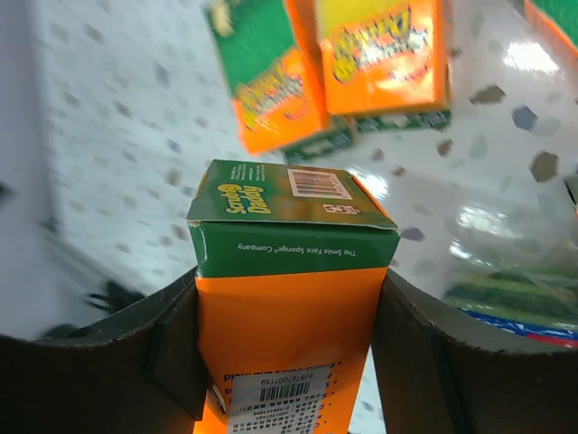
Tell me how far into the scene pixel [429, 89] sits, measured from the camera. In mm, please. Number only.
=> 197
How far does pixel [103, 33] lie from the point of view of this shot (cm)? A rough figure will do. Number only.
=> 40
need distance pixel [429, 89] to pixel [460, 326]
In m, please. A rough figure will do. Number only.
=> 0.16
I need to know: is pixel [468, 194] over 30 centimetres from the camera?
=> no
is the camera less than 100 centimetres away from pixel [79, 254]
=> yes
